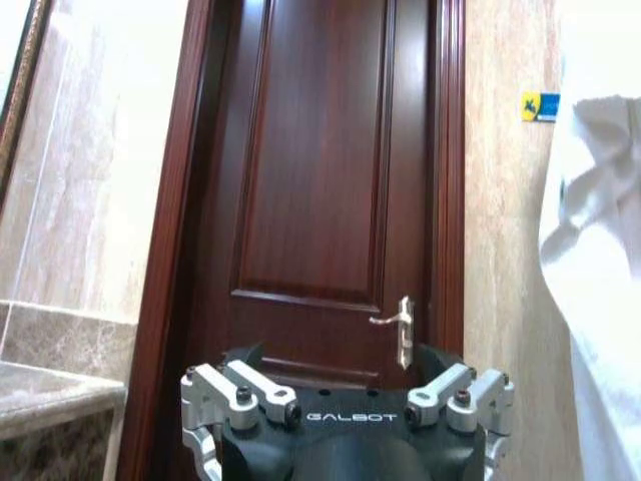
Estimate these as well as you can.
Identify the one closer to the camera: the spot at pixel (262, 96) or the spot at pixel (548, 94).
Answer: The spot at pixel (548, 94).
How far from the camera would you say the dark wooden door at (331, 190) is?
Answer: 1005 mm.
Determine whether the spot at pixel (338, 25) is positioned at a distance of less than 600 mm from the camera. (Y/N)
Answer: N.
Compute the norm of the vector from the spot at pixel (476, 113) to the dark wooden door at (331, 190).
Answer: 441 mm.
At what distance from the camera does the spot at pixel (286, 415) appear?
Answer: 139 mm.
What's the depth of the spot at pixel (6, 50) in this frame?
Answer: 986 mm.
